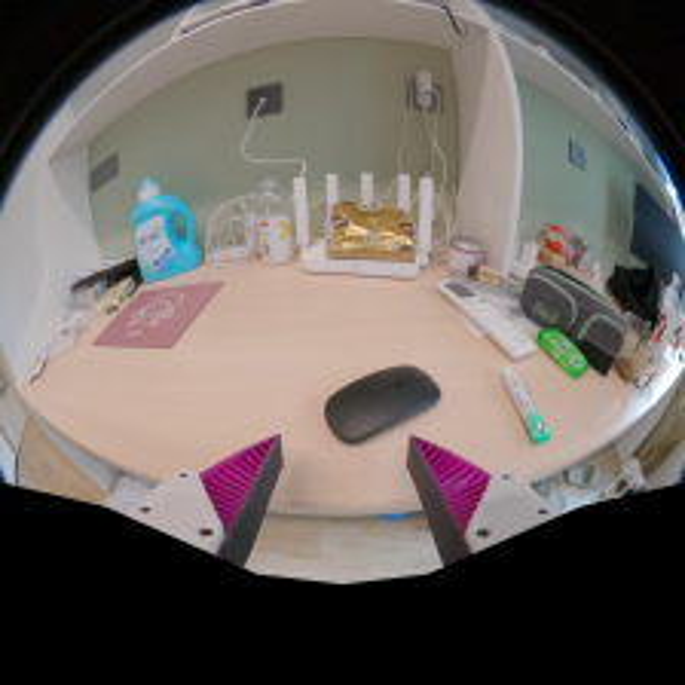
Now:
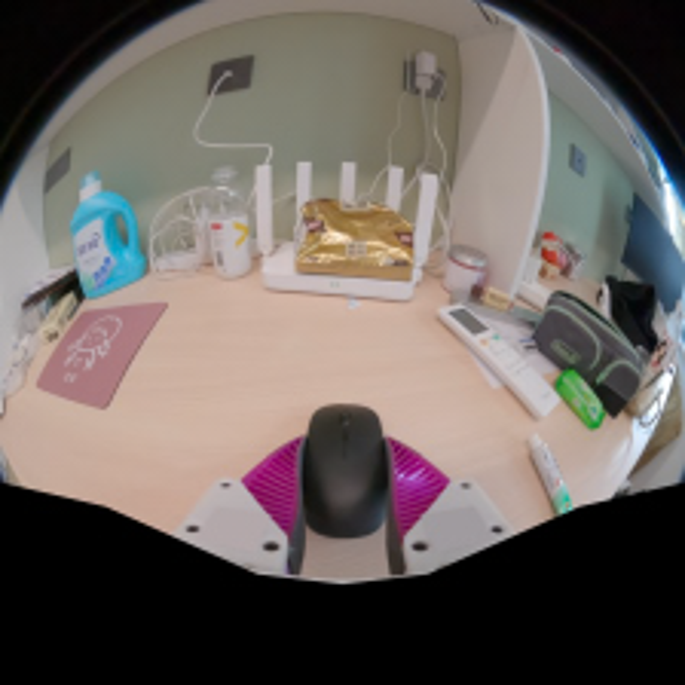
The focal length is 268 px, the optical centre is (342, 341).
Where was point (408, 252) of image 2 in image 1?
[411, 239]
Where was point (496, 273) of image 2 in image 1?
[492, 257]
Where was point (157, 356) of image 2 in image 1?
[217, 314]
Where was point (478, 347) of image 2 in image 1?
[465, 307]
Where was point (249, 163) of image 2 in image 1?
[288, 175]
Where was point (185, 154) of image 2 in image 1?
[232, 166]
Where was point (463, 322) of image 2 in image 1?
[455, 291]
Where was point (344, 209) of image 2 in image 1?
[361, 209]
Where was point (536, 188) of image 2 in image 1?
[514, 180]
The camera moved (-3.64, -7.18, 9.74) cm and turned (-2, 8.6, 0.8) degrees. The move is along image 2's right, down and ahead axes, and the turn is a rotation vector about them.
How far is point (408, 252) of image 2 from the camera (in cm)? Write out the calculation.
Same point in image 1: (411, 239)
Lens distortion: too large to triangulate
Depth by eye ≈ 32.7 cm
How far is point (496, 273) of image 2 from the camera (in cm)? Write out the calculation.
Same point in image 1: (492, 257)
Lens distortion: too large to triangulate
Depth by eye ≈ 38.6 cm
